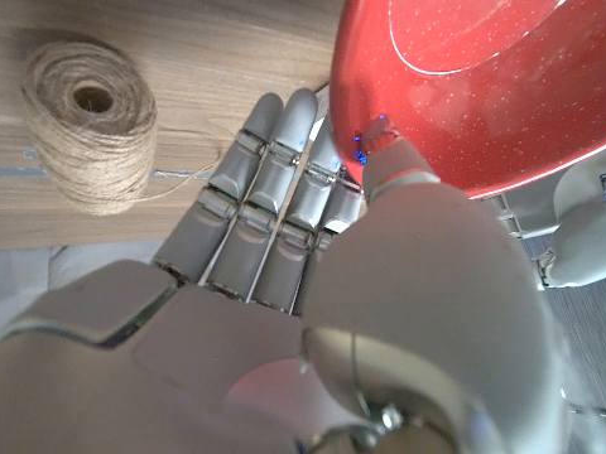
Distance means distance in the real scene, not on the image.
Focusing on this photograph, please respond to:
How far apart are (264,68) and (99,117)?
116 mm

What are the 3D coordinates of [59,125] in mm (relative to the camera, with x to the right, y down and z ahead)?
(-124, -48, 136)

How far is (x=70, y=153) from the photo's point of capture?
0.467ft

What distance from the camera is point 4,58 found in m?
0.15

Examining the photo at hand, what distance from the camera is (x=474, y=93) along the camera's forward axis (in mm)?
156

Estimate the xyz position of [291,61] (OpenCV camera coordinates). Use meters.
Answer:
(-0.010, -0.113, 0.210)

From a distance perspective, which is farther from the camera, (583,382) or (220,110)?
(583,382)

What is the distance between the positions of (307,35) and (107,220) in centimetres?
36.1

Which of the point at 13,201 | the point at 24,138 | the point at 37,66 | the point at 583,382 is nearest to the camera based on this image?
the point at 37,66

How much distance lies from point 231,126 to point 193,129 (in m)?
0.03

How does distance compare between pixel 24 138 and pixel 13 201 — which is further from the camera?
pixel 13 201

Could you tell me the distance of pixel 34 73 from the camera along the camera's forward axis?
136 millimetres

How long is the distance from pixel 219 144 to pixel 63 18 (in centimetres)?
14.8

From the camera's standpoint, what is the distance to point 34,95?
0.13 m

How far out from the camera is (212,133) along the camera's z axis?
26.5cm

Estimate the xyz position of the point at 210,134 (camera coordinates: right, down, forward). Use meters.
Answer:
(-0.090, -0.082, 0.266)

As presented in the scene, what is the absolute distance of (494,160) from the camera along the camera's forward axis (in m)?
0.15

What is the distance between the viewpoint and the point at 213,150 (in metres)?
0.29

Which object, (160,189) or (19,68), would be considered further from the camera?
(160,189)

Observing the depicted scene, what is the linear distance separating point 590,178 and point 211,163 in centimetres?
33.6

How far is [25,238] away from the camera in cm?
38.2

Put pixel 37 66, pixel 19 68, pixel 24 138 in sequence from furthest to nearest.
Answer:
pixel 24 138 → pixel 19 68 → pixel 37 66

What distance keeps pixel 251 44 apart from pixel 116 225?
352 mm
